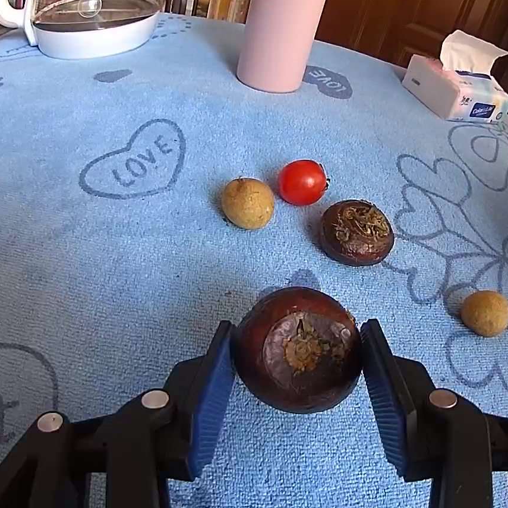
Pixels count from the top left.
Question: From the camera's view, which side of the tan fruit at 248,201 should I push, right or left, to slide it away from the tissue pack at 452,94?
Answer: right

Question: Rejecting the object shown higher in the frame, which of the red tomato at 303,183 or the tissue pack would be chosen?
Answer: the red tomato

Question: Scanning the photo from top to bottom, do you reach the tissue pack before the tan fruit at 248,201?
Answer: yes

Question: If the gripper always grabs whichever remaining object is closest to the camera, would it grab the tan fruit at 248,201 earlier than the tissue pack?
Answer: yes

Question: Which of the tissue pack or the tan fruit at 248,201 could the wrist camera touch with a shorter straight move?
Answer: the tan fruit

